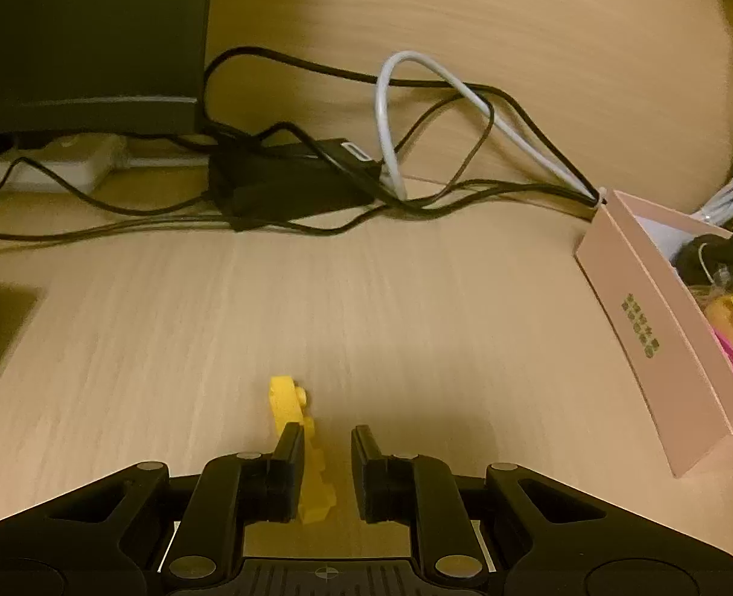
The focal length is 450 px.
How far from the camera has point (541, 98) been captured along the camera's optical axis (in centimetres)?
31.9

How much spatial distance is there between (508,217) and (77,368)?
330 millimetres

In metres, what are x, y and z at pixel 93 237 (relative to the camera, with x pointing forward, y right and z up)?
(0.254, -0.174, 0.042)

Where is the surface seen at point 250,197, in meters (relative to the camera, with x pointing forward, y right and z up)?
(0.275, -0.072, 0.064)

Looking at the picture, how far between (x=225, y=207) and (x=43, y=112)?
13.4cm

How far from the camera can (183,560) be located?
0.186 ft

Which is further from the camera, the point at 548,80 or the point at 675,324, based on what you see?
the point at 548,80

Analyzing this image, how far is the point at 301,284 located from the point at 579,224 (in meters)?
0.278

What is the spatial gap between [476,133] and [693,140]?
23.1 centimetres

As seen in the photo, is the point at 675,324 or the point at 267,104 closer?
the point at 675,324

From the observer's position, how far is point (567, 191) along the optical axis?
37.6cm

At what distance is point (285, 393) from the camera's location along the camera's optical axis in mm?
194

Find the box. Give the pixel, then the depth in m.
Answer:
(643, 327), 0.264 m

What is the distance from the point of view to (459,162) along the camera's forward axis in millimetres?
360

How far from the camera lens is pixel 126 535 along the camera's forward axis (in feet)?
0.194

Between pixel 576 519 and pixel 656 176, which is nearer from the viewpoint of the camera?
pixel 576 519

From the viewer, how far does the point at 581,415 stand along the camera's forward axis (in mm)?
230

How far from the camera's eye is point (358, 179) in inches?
11.77
